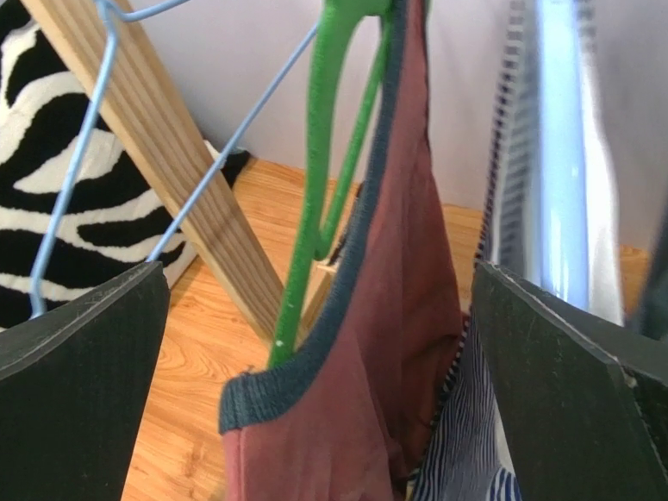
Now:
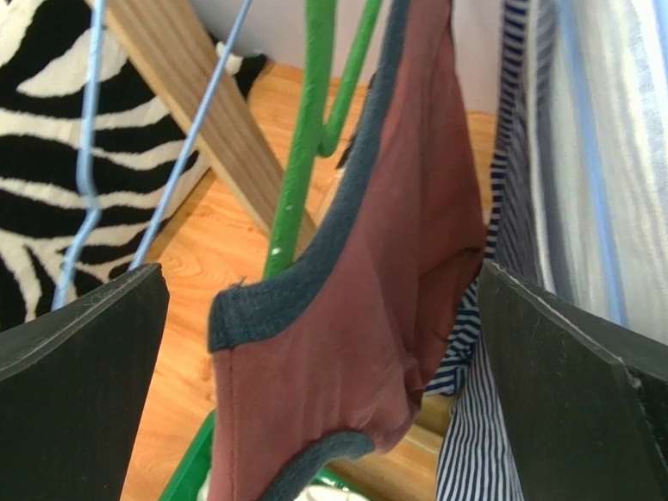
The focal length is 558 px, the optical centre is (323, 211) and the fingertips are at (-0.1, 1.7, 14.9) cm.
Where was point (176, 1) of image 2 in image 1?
[176, 109]
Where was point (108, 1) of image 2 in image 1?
[112, 105]
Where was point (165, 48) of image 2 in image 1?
[166, 152]
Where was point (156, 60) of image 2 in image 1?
[157, 164]
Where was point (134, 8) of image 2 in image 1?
[138, 113]
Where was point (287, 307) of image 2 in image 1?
[288, 392]
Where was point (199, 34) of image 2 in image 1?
[194, 136]
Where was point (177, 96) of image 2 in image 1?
[175, 195]
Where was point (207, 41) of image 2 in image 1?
[200, 142]
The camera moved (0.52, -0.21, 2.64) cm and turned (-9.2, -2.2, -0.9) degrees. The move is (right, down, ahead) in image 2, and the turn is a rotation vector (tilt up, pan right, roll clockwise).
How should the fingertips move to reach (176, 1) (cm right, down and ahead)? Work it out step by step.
Same point in image 1: (176, 109)
Lens distortion: small
With the camera's turn undone = (176, 109) rotated by (9.2, 2.2, 0.9) degrees = (195, 12)
Disparity in x = 195 - 176 = 19 px
Pixels from centre = 195 - 323 = -128 px
Depth = (focal length · move right - pixels from centre · move ahead) / disparity = (558 · 0.52 - (-128) · 2.64) / 19 = (290.16 - (-337.92)) / 19 = 628.08 / 19 = 33.1 cm
Right of the camera = (x - centre x) · depth / focal length = (176 - 323) · 33.1 / 558 = -8.7 cm
Down from the camera = (y - centre y) · depth / focal length = (1 - 211) · 33.1 / 558 = -12.5 cm
Offset = (right, down, depth) - fingertips = (-8.7, -12.5, 33.1) - (-0.1, 1.7, 14.9) = (-8.6, -14.2, 18.2) cm
Between the fingers? no
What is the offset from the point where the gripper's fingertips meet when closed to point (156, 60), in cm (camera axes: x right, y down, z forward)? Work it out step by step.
Same point in image 1: (157, 164)
Lens distortion: small
With the camera's turn undone = (157, 164) rotated by (9.2, 2.2, 0.9) degrees = (177, 70)
Disparity in x = 177 - 156 = 21 px
Pixels from centre = 177 - 323 = -146 px
Depth = (focal length · move right - pixels from centre · move ahead) / disparity = (558 · 0.52 - (-146) · 2.64) / 21 = (290.16 - (-385.44)) / 21 = 675.6 / 21 = 32.2 cm
Right of the camera = (x - centre x) · depth / focal length = (156 - 323) · 32.2 / 558 = -9.6 cm
Down from the camera = (y - centre y) · depth / focal length = (60 - 211) · 32.2 / 558 = -8.7 cm
Offset = (right, down, depth) - fingertips = (-9.6, -8.7, 32.2) - (-0.1, 1.7, 14.9) = (-9.5, -10.4, 17.3) cm
Between the fingers? no
